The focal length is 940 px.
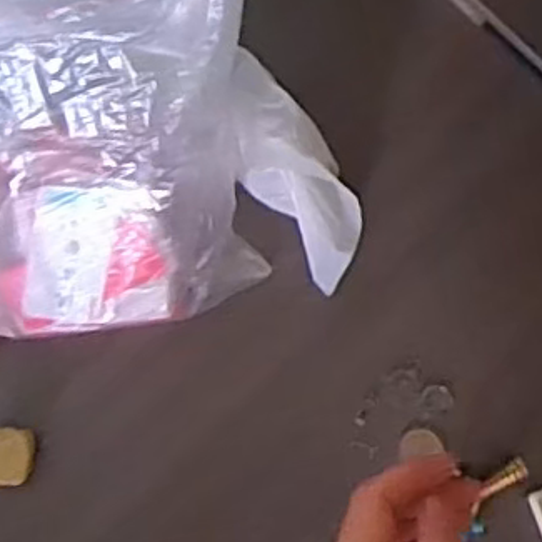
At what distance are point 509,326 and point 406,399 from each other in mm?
72

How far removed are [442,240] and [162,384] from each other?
182 mm

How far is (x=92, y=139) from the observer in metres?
0.410

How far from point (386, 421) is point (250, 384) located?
7.8 centimetres

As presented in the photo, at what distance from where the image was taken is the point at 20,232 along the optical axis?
1.468ft

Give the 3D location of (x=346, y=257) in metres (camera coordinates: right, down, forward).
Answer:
(0.039, -0.007, 0.494)

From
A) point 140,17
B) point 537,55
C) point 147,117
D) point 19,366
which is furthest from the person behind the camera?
point 537,55

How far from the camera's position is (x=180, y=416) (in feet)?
1.771

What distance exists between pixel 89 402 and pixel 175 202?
155 mm

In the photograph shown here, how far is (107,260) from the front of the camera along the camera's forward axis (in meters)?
0.467

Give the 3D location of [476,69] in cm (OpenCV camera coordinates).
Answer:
(12.4, -12.3, 57.3)

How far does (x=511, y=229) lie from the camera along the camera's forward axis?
55.5 centimetres

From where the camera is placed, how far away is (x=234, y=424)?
1.771 ft

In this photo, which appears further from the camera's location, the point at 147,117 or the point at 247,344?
the point at 247,344

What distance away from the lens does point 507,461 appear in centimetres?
52.7

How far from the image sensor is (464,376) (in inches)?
21.23

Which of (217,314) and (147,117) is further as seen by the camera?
(217,314)

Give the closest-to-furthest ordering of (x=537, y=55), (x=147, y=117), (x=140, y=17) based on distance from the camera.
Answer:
(x=140, y=17), (x=147, y=117), (x=537, y=55)

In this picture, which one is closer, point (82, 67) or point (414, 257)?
point (82, 67)

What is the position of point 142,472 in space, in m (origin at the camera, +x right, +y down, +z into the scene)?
(-0.072, 0.113, 0.531)

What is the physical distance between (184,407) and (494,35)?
29.3cm

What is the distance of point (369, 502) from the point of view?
400mm

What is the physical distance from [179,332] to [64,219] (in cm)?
13.0
